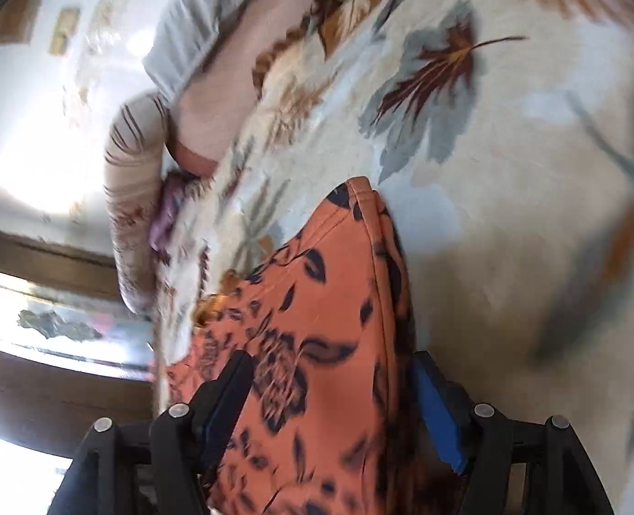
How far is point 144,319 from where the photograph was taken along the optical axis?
1197 millimetres

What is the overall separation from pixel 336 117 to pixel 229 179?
31.2 cm

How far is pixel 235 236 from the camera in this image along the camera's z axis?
0.383 m

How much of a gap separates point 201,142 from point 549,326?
678 mm

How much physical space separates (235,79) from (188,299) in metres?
0.453

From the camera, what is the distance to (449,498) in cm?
8.0

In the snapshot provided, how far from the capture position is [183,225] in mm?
694

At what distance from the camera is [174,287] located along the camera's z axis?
0.673m

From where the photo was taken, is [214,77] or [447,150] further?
[214,77]

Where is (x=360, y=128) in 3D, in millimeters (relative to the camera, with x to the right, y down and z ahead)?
(35, -106, 212)

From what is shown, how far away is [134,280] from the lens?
78.1cm

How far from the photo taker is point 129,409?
916 millimetres

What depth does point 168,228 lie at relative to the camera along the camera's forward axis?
71.2cm

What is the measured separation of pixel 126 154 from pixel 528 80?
2.064 feet

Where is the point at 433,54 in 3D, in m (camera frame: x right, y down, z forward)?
(0.084, -0.155, 0.159)

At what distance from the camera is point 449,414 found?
0.216 feet

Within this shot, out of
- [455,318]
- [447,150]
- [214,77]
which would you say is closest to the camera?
[455,318]

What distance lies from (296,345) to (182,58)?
511 millimetres

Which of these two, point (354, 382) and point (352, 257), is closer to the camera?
point (354, 382)

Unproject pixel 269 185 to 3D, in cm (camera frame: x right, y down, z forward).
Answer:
(-5.7, -8.7, 33.0)

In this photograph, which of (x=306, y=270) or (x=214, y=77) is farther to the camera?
(x=214, y=77)

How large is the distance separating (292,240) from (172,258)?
696 mm

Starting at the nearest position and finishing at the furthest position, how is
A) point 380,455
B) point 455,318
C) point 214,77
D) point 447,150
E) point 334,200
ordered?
point 380,455, point 455,318, point 447,150, point 334,200, point 214,77
